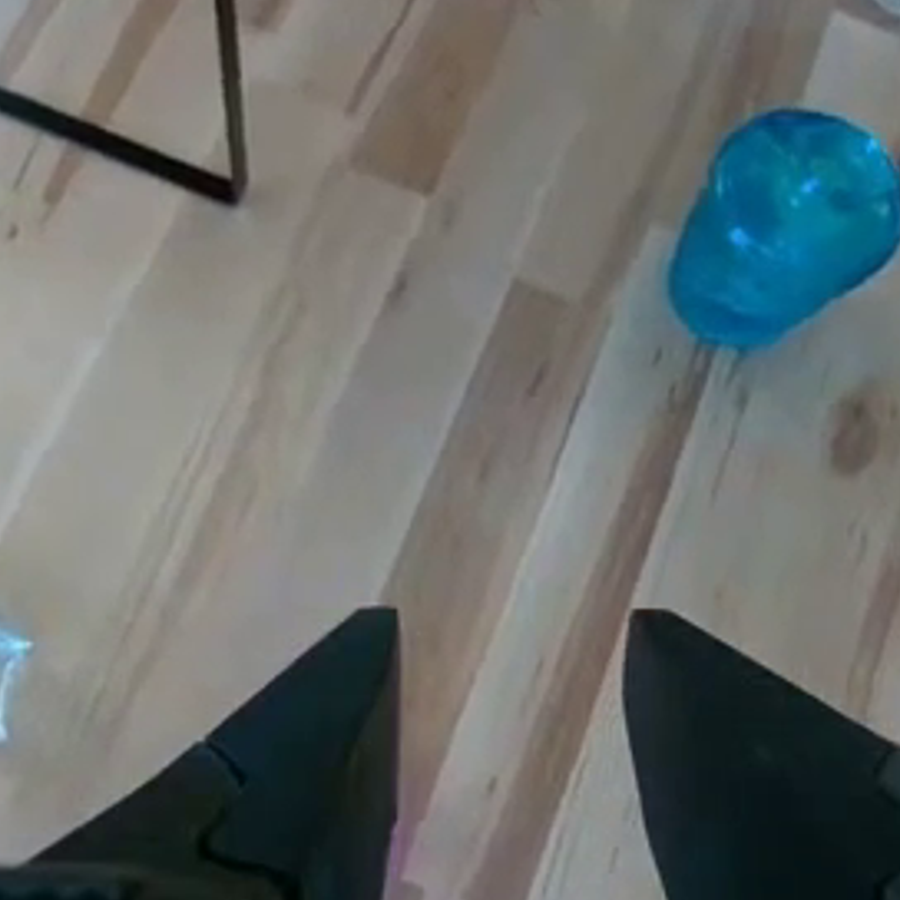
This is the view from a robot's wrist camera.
If you stood in front of the camera looking at it, would the blue vase at (795, 229) be on your right?
no
Where would the blue vase at (795, 229) land, bottom or top, once the image is given a quarter-turn counterclockwise?
top
